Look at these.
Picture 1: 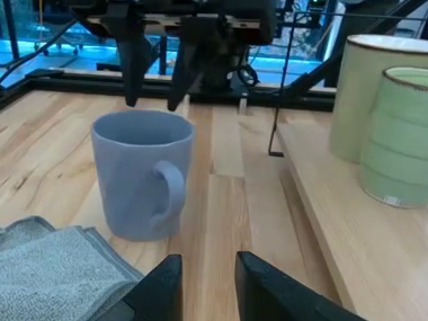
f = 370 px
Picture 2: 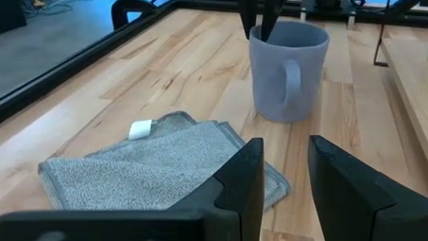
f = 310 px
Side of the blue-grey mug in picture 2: right.
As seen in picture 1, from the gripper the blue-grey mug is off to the left.
